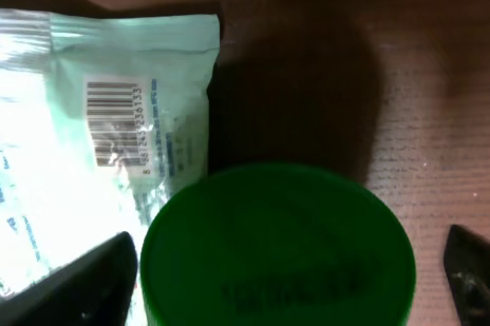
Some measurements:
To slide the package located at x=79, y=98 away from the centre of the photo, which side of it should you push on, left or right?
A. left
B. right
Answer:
B. right
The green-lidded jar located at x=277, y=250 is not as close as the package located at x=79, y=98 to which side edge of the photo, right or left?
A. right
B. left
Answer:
B. left
